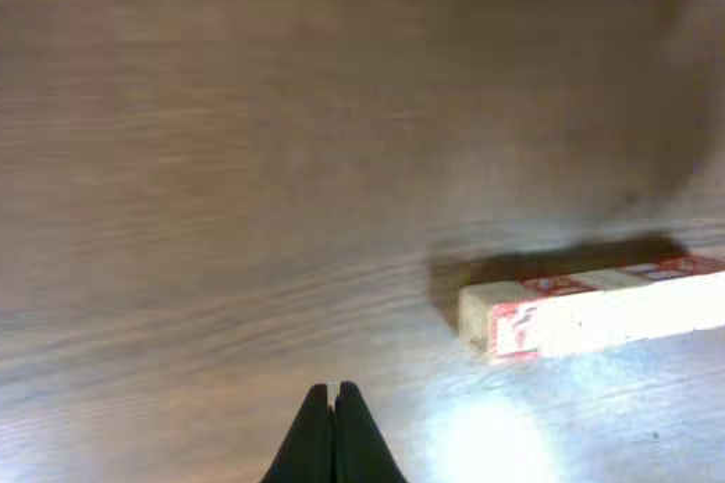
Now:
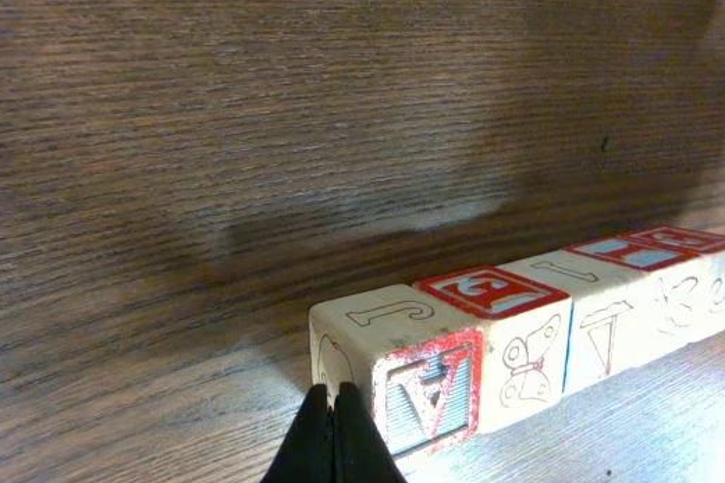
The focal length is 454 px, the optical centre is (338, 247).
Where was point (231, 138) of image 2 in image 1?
[410, 201]
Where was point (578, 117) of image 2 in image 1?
[608, 184]
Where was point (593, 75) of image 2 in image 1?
[619, 159]
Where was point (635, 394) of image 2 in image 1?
[675, 377]
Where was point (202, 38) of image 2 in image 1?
[402, 160]
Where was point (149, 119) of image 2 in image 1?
[379, 194]
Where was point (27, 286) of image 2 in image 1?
[329, 259]
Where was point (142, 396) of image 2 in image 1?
[364, 313]
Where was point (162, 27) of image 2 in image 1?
[387, 158]
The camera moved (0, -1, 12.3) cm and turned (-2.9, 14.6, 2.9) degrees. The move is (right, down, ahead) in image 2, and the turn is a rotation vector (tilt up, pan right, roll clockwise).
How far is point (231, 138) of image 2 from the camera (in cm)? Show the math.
Same point in image 1: (410, 201)
Lens distortion: small
Without the rotation = (410, 201) rotated by (2.9, -14.6, -2.9) degrees = (291, 177)
Disparity in x = 291 - 231 = 60 px
Pixels from centre = 291 - 338 = -47 px
Depth = (focal length * move right - pixels from centre * move ahead) / disparity = (454 * 0 - (-47) * 12.3) / 60 = (0 - (-578.1)) / 60 = 578.1 / 60 = 9.6 cm
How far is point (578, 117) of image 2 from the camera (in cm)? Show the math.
Same point in image 1: (608, 184)
Lens distortion: small
Without the rotation = (608, 184) rotated by (2.9, -14.6, -2.9) degrees = (467, 159)
Disparity in x = 467 - 578 = -111 px
Pixels from centre = 467 - 338 = 129 px
Depth = (focal length * move right - pixels from centre * move ahead) / disparity = (454 * 0 - 129 * 12.3) / (-111) = (0 - 1586.7) / (-111) = -1586.7 / (-111) = 14.3 cm
